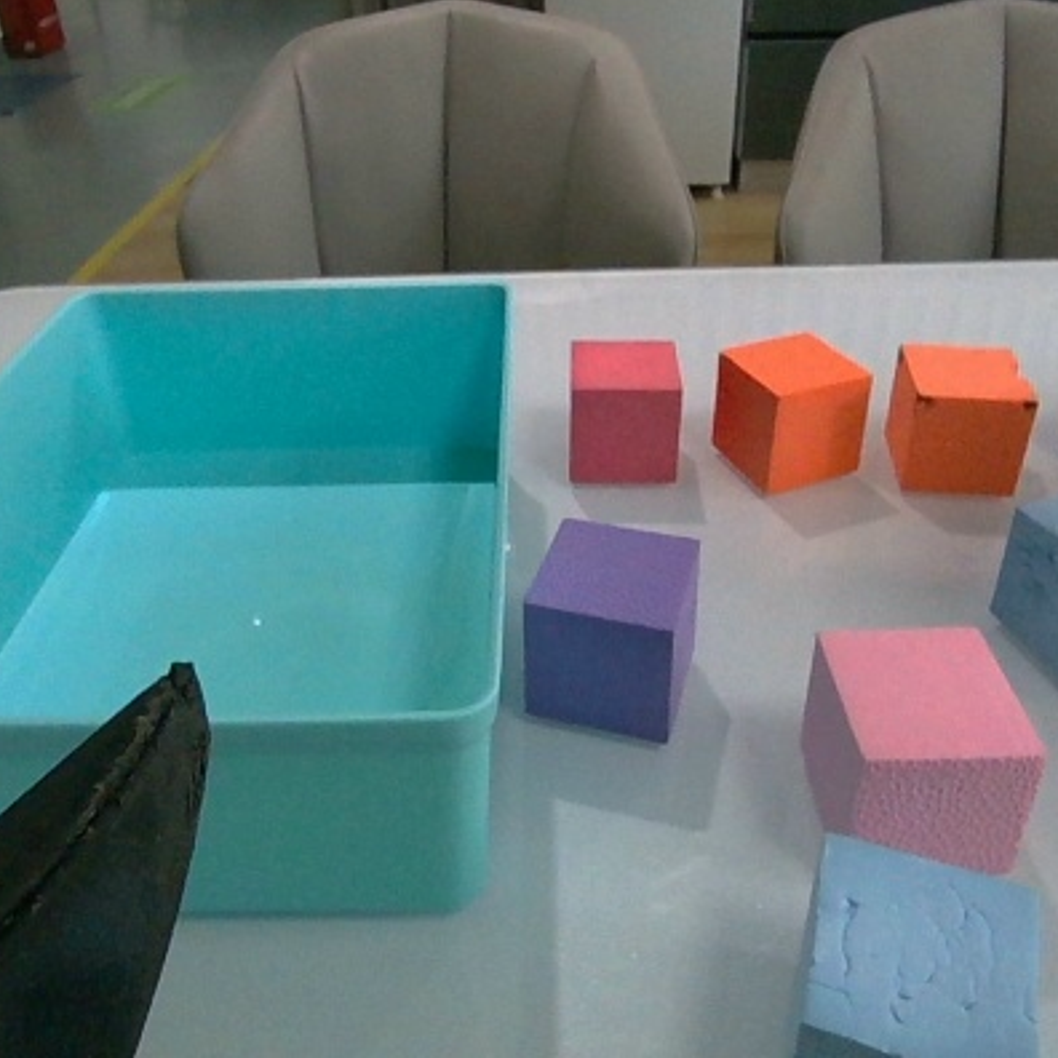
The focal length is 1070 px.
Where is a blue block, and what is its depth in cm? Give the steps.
Position in the image: (923, 949)
Opposite edges: (808, 945), (1037, 945)
Apparent span = 1037 - 808 = 229 px
Actual span ≈ 5.9 cm
Distance from the camera = focal length · actual span / apparent span = 1070 · 5.9 / 229 = 27.6 cm
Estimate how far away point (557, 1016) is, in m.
0.325
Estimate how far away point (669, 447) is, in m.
0.571
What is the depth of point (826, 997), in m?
0.265
